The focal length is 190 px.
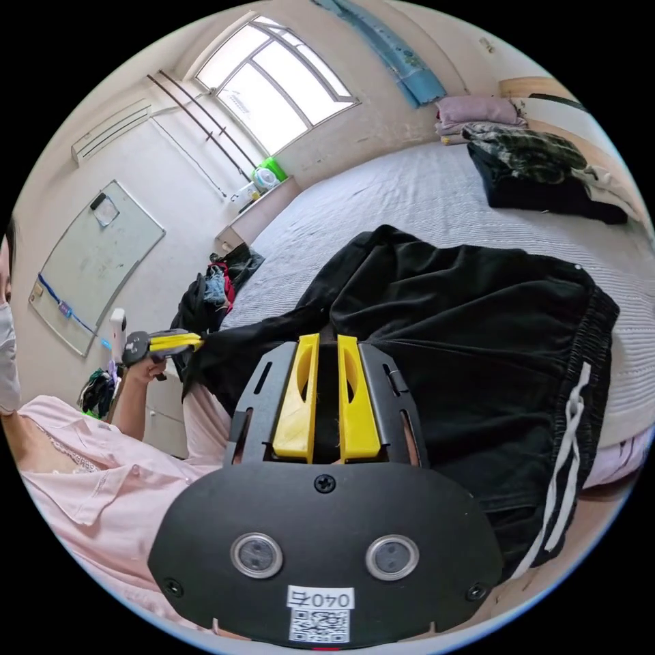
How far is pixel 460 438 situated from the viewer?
0.509 ft

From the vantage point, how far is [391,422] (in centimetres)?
6.7

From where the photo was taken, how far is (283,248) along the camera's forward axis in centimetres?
83.3

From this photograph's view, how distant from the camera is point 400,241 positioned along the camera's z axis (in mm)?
328

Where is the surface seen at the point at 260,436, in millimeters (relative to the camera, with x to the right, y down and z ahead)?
(-25, 37, 61)

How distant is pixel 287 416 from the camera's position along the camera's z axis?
7.0 cm

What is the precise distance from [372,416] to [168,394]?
140.4cm

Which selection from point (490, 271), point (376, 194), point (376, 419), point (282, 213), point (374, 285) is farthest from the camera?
point (282, 213)

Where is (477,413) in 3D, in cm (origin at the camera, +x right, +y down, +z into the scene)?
(16.3, 8.7, 16.0)

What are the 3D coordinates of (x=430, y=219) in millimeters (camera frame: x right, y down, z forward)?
(262, -295, 402)

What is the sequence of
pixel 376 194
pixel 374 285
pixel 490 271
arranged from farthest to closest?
1. pixel 376 194
2. pixel 374 285
3. pixel 490 271

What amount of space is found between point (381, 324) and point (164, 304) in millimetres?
1701

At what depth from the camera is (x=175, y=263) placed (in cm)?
123.8

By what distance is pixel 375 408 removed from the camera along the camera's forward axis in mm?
72

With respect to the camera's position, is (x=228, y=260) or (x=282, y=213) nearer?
(x=228, y=260)

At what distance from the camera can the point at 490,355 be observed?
0.552 ft

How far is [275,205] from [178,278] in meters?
1.142

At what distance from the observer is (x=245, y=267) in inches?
32.94

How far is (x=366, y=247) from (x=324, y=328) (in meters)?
0.185

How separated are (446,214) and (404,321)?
364 mm

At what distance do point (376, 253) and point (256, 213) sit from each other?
167.1cm

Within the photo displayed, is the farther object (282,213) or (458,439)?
(282,213)

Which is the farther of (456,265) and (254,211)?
(254,211)
